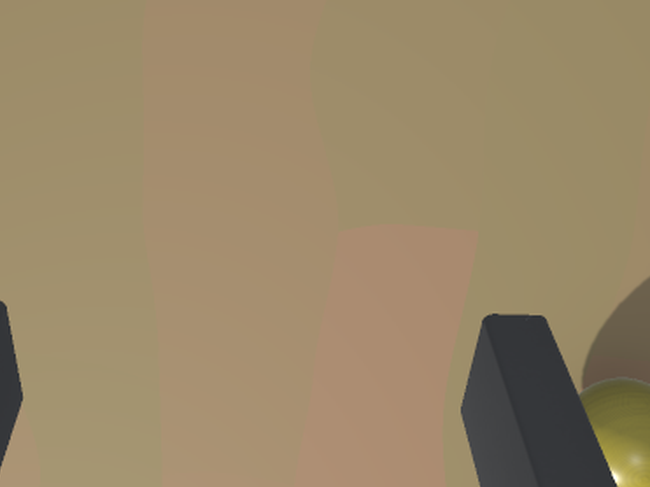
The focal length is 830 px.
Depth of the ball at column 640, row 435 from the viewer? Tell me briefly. The ball at column 640, row 435 is at a depth of 26.8 centimeters.
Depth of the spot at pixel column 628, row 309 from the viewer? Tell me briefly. The spot at pixel column 628, row 309 is at a depth of 28.8 centimeters.
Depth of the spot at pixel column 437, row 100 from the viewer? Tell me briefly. The spot at pixel column 437, row 100 is at a depth of 25.8 centimeters.
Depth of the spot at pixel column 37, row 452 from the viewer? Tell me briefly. The spot at pixel column 37, row 452 is at a depth of 32.8 centimeters.
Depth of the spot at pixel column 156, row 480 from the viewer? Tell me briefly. The spot at pixel column 156, row 480 is at a depth of 33.1 centimeters.
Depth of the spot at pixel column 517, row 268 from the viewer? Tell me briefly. The spot at pixel column 517, row 268 is at a depth of 28.3 centimeters.
